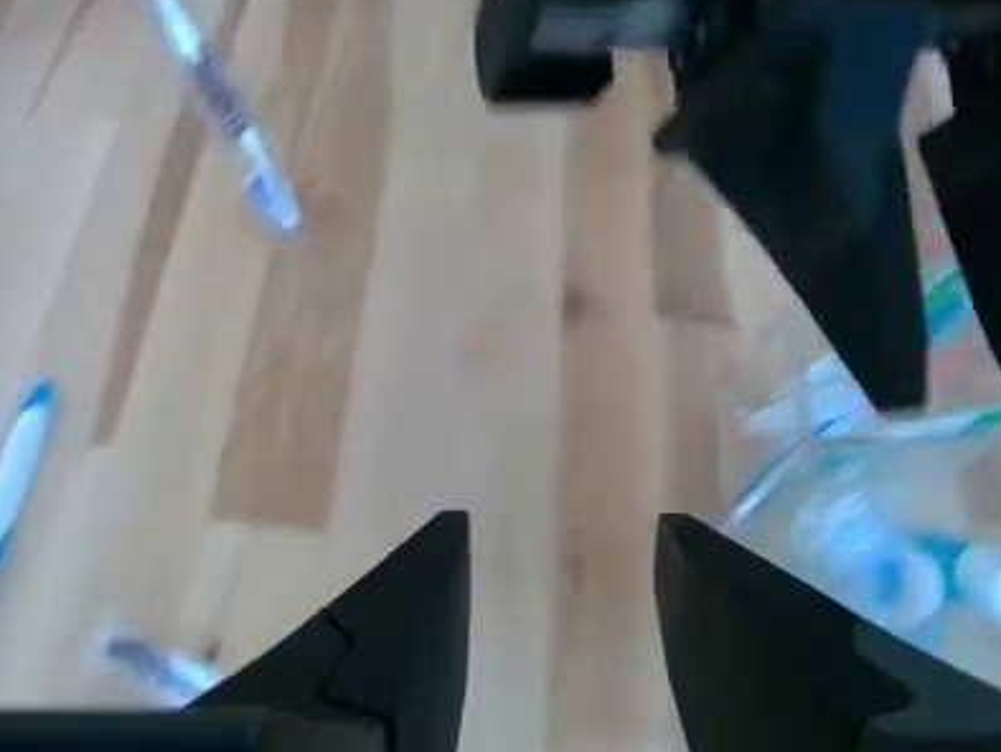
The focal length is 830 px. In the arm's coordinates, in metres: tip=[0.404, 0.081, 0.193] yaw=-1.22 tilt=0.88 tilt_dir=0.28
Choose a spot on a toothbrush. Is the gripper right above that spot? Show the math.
Toothbrush: at (13, 473)
Where the gripper would land: (464, 748)
Error right in the picture ≈ -0.173 m
Error up in the picture ≈ 0.092 m
Picture right, in the arm's axes = (cos(yaw), sin(yaw)) = (cos(-1.22), sin(-1.22)) = (0.344, -0.939)
Picture up, in the arm's axes = (-sin(yaw), cos(yaw)) = (0.939, 0.344)
Move = error right × picture right + error up × picture up = -0.173 × (0.344, -0.939) + 0.092 × (0.939, 0.344) = (0.027, 0.194) m
Goal = tip + move = (0.404, 0.081) + (0.027, 0.194) = (0.431, 0.275) m
Length of the move = √(0.027² + 0.194²) = 0.196 m
Lined up (within 0.02 m)? 0.196 ≥ 0.02, so no
